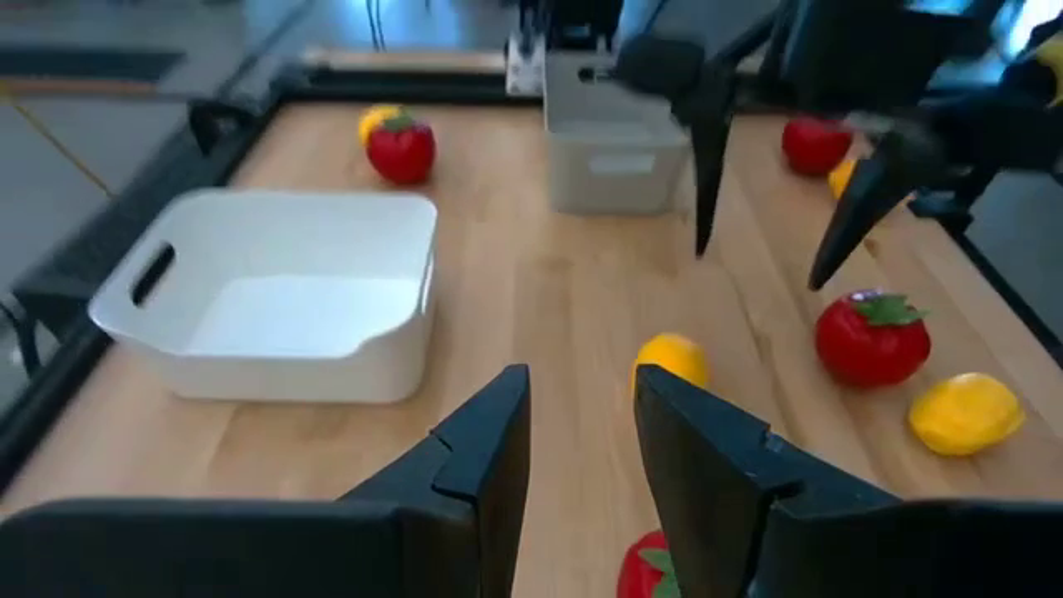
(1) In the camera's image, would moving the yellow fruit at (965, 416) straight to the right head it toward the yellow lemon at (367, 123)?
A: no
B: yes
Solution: A
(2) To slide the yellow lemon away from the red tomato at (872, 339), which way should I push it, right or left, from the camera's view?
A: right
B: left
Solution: B
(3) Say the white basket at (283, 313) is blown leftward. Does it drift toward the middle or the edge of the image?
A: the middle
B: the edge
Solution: B
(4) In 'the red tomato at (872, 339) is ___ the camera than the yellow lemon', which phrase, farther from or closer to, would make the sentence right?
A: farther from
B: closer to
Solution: B
